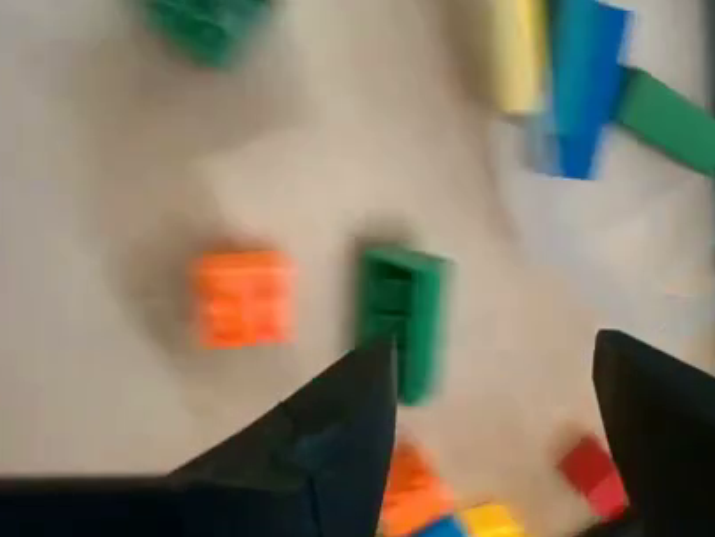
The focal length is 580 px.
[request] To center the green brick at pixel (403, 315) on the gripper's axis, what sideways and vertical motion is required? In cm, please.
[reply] It's 2.4 centimeters left and 4.4 centimeters down in the gripper's frame.
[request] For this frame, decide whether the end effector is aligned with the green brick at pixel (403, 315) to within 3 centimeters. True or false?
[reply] False
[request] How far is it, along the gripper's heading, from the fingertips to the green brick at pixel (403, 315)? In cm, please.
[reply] Roughly 12.0 centimeters ahead of the tips.
